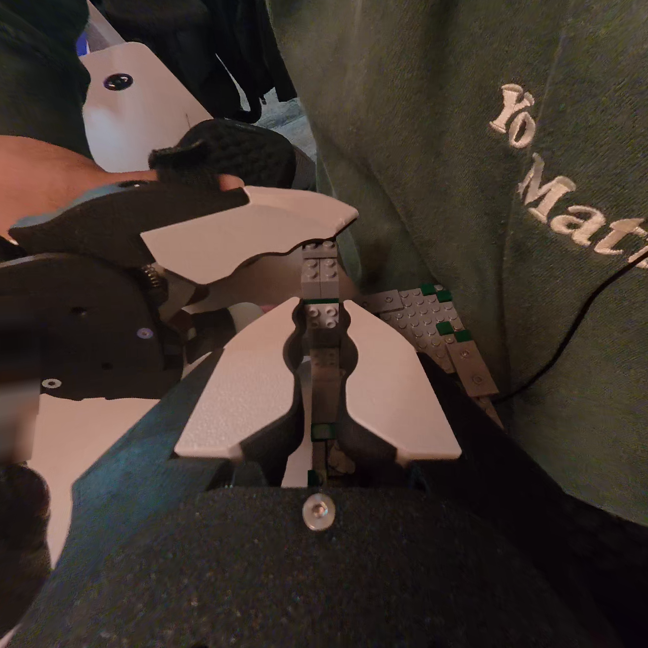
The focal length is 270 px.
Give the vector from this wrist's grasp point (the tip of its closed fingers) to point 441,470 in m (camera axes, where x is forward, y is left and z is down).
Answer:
(-0.084, -0.027, 0.042)

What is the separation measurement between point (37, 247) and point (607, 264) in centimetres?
20.6

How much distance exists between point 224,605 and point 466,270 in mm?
176

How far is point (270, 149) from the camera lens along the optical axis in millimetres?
289

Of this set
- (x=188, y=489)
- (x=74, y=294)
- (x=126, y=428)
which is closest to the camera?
(x=188, y=489)

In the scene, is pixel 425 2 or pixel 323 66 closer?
pixel 425 2

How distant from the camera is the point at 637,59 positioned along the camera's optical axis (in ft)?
0.265

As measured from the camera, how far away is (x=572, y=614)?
4.1 centimetres

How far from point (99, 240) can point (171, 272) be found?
24 mm

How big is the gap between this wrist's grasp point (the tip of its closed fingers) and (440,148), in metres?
0.107

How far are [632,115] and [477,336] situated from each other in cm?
10.7

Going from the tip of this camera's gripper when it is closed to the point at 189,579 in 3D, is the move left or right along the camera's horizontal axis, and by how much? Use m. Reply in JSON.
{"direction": "left", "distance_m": 0.019}

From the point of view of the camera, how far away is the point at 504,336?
15.9 centimetres

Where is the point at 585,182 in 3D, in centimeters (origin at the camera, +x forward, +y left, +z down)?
(10.4, -10.0, -5.4)

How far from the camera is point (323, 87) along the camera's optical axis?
17.5 centimetres

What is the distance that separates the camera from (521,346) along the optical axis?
0.148 m

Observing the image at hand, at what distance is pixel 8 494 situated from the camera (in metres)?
0.066

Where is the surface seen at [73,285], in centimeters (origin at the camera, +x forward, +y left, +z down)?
(9.4, 8.7, -1.3)

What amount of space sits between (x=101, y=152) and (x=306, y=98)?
0.265m

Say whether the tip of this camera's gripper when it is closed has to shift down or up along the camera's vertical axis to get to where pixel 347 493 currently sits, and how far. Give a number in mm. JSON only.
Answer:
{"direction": "down", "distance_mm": 41}

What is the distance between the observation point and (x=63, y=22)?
0.446ft

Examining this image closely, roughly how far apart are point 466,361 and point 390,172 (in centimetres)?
12.1

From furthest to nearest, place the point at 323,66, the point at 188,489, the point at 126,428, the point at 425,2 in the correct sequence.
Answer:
the point at 126,428, the point at 323,66, the point at 425,2, the point at 188,489

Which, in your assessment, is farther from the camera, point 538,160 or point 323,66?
point 323,66

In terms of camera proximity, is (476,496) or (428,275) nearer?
(476,496)

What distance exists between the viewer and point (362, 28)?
0.141 meters

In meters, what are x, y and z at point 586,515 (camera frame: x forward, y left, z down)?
(0.180, -0.173, 0.126)
